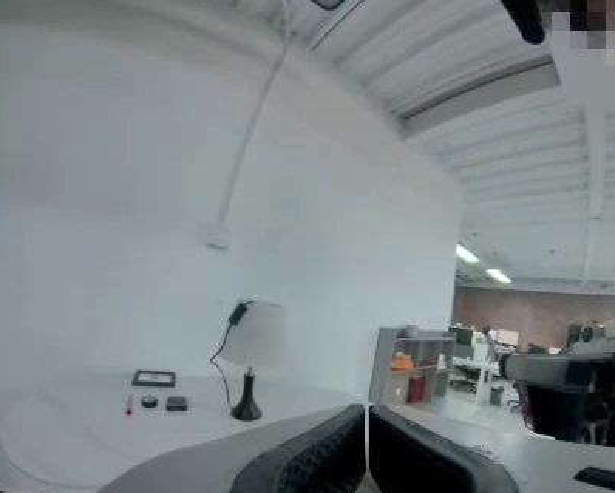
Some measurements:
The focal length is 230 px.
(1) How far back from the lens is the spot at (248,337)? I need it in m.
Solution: 0.60 meters.
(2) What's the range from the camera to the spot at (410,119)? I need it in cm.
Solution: It's 158 centimeters away.
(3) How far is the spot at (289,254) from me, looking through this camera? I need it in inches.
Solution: About 44 inches from the camera.
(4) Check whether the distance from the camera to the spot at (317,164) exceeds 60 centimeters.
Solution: yep
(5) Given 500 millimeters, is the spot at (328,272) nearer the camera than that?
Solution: nope
